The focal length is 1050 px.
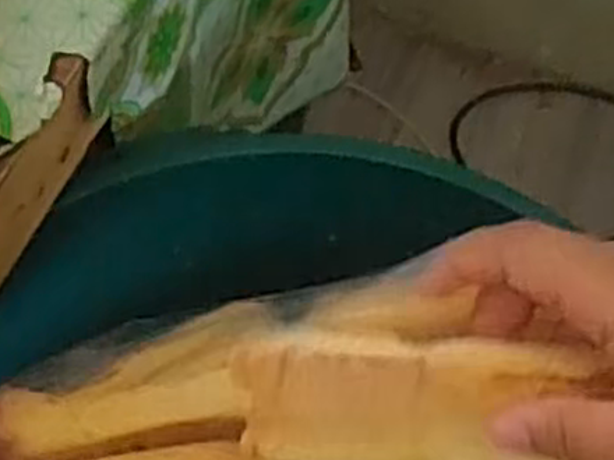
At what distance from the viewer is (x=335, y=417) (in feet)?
1.06

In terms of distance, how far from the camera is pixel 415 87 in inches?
47.45

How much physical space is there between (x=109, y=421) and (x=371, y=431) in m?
0.12

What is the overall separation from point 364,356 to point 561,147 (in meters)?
0.91

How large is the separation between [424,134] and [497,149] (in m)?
0.08

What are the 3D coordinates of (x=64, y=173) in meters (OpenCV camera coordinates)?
(-0.116, -0.027, 0.494)

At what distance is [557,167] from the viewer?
1155mm

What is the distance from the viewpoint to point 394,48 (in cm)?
123.2

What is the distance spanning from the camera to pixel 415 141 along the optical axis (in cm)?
115.5

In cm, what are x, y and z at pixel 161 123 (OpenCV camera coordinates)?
(-8.4, -6.2, 60.0)

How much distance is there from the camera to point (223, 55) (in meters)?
0.69

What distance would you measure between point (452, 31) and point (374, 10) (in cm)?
9.5

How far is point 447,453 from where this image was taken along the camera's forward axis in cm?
32.2

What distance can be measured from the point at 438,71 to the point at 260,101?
490 millimetres

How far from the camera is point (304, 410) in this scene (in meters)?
0.32

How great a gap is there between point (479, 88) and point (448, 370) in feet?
3.10

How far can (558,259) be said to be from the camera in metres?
0.30

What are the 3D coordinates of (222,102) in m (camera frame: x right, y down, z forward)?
(-0.059, -0.089, 0.728)
